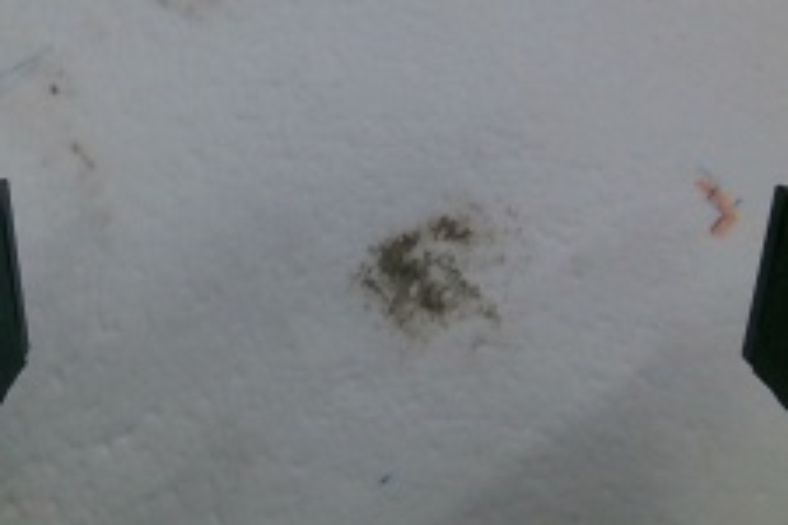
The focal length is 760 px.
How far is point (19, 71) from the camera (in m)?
0.15
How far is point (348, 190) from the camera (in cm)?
13.8
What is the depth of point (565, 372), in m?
0.12
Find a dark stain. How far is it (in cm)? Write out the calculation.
Location: (418, 285)
Opposite edges: (414, 229), (439, 328)
Size in the image = √((439 − 414)² + (328 − 229)²) = 102 px
Physical size ≈ 1.8 cm
Depth = focal length × physical size ÷ size in the image = 760 × 1.8 ÷ 102 = 13.4 cm
